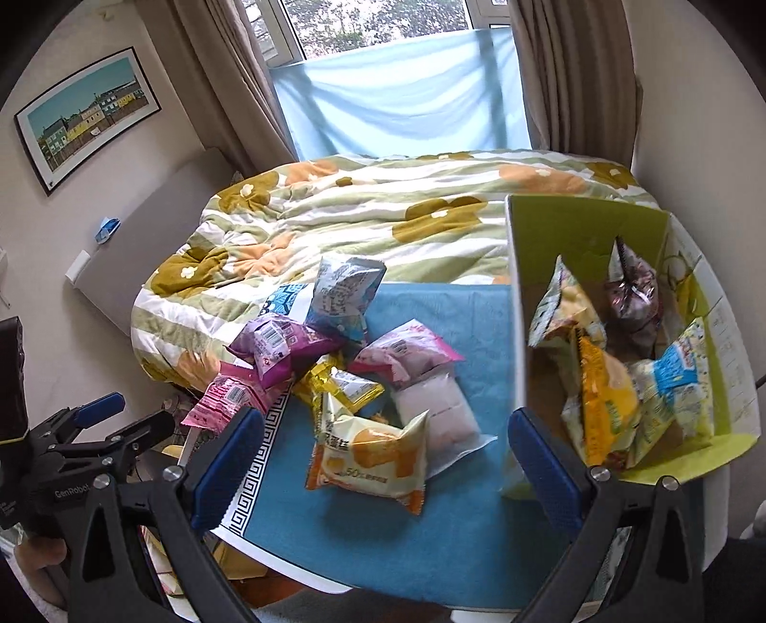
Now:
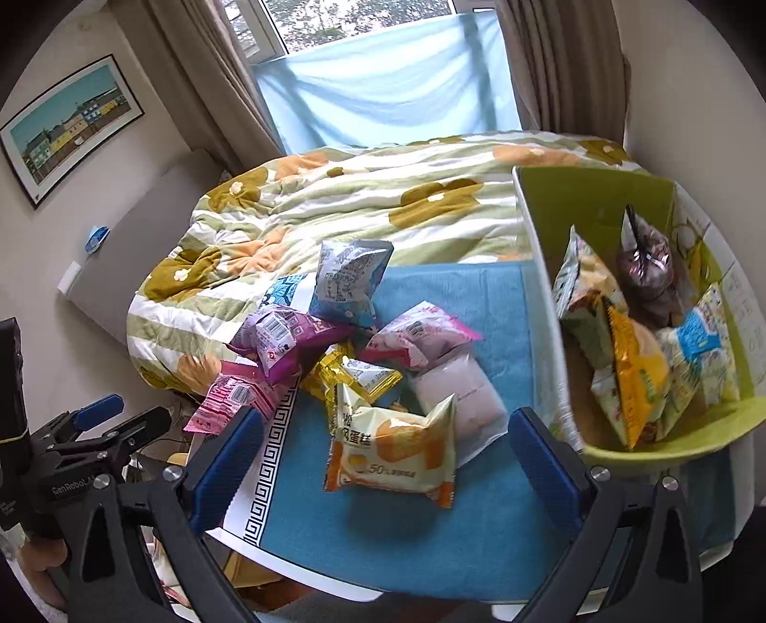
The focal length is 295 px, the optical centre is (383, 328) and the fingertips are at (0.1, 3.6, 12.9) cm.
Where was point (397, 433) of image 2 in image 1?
[373, 441]
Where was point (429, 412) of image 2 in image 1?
[405, 425]
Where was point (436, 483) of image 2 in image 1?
[406, 490]
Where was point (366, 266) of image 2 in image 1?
[360, 283]
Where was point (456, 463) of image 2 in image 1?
[427, 474]
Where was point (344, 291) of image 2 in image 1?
[338, 305]
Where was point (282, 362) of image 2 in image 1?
[276, 368]
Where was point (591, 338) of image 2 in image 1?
[568, 366]
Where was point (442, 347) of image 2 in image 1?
[425, 364]
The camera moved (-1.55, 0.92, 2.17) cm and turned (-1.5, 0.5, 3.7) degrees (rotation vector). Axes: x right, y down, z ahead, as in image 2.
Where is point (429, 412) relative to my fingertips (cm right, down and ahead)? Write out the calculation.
Same point in image 1: (405, 425)
Lens distortion: small
Corrected for the turn = (405, 425) rotated by (1.5, -0.5, -3.7) degrees = (408, 415)
Disparity in x = 408 - 429 = -21 px
Pixels from centre = 408 - 383 = 25 px
Depth = (focal length · move right - pixels from centre · move ahead) / disparity = (295 · (-1.55) - 25 · 2.17) / (-21) = (-457.25 - 54.25) / (-21) = -511.5 / (-21) = 24.4 cm
Right of the camera ≈ 3.9 cm
Down from the camera ≈ 7.2 cm
From the fingertips = (right, down, depth) - fingertips = (3.9, 7.2, 24.4) - (0.1, 3.6, 12.9) = (3.8, 3.6, 11.5) cm
Would closing now pinch that exact spot? no
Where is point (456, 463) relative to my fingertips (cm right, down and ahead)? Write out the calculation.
Same point in image 1: (427, 474)
Lens distortion: too large to triangulate
Estimated depth ≈ 22.4 cm
Right of the camera ≈ 6.1 cm
Down from the camera ≈ 11.4 cm
From the fingertips = (right, down, depth) - fingertips = (6.1, 11.4, 22.4) - (0.1, 3.6, 12.9) = (6.0, 7.8, 9.5) cm
Would closing now pinch that exact spot? no
